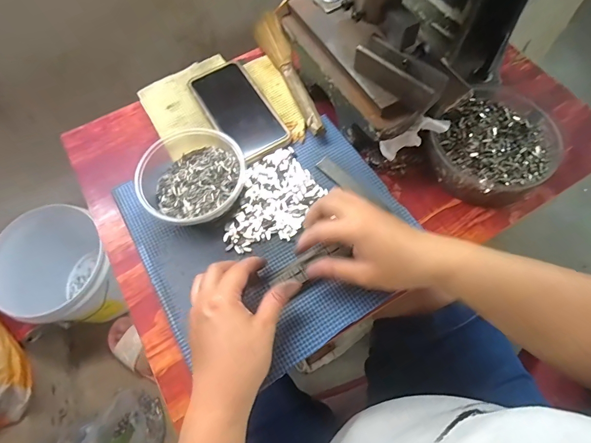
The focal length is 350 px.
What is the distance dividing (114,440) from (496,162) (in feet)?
3.237

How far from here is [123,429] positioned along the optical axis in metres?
0.857

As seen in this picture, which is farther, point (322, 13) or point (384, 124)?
point (322, 13)

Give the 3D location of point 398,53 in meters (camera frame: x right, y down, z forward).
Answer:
(0.101, -0.164, 0.343)

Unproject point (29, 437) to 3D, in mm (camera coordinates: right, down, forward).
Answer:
(-588, 477, 773)

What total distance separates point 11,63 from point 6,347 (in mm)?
583

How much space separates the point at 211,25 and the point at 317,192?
40.3 centimetres

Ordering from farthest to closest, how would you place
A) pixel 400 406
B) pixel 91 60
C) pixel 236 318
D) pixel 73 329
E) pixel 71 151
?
1. pixel 73 329
2. pixel 91 60
3. pixel 71 151
4. pixel 400 406
5. pixel 236 318

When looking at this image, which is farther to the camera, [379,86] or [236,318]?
[379,86]

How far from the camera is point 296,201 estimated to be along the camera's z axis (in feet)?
1.282

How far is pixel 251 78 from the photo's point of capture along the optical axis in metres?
0.470

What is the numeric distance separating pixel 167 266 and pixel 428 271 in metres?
0.262

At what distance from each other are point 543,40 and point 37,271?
1.329m

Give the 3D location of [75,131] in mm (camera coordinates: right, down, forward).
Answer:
(-294, -119, 467)

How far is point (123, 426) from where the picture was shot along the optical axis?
0.861 meters

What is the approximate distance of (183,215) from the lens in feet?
1.218

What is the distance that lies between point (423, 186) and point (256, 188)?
0.634 ft

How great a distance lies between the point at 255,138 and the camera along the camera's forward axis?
42.9cm

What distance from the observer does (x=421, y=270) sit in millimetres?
309

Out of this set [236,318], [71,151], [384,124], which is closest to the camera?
[236,318]

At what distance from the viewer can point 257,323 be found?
29.6cm

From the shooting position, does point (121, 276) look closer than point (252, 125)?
Yes

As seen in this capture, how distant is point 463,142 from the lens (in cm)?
39.3
